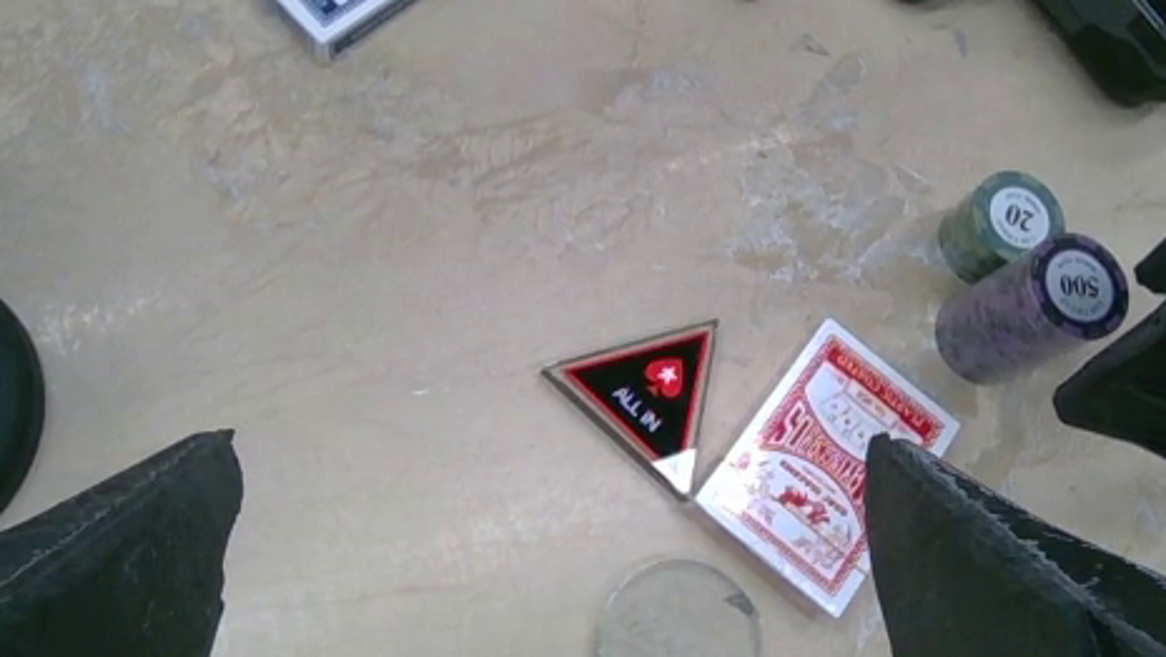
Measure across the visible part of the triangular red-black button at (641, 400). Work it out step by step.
Physical size ~ 5.4 cm
Edge pixels: (557, 388), (701, 409)
Size in the image = sqrt((701 - 557)**2 + (409 - 388)**2) = 146 px
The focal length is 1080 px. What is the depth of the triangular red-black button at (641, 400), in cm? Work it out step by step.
Depth = focal length * physical size / size in the image = 1080 * 5.4 / 146 = 39.9 cm
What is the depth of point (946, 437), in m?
0.404
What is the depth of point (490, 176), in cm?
42.0
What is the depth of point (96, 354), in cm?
36.9
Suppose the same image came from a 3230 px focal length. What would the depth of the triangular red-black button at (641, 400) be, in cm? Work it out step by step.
Depth = focal length * physical size / size in the image = 3230 * 5.4 / 146 = 119.5 cm
